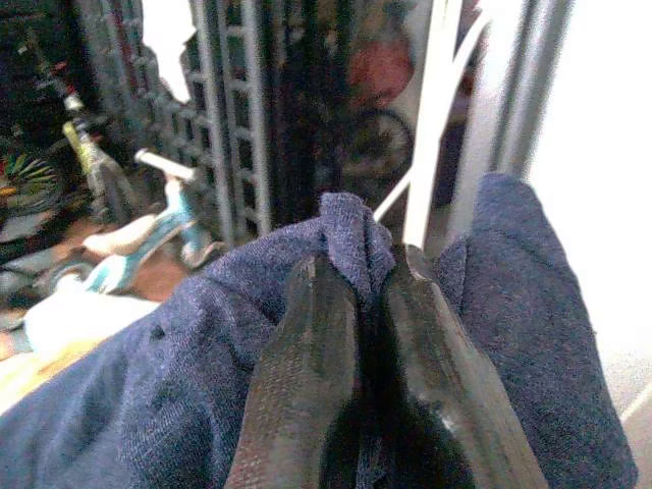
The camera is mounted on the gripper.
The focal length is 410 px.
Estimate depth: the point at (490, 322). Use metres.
The camera sees the point at (490, 322) at a depth of 0.096 m.
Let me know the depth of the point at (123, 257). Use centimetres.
From where the picture was taken, the point at (123, 257) is about 118.0 cm away.
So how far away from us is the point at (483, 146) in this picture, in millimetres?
The distance between the lens and the point at (483, 146) is 597 mm.
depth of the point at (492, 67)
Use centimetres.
The point at (492, 67) has a depth from the camera of 54.7 cm.
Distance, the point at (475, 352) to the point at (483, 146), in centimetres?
The point at (475, 352) and the point at (483, 146) are 58.9 cm apart.
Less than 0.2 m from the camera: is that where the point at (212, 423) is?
Yes.
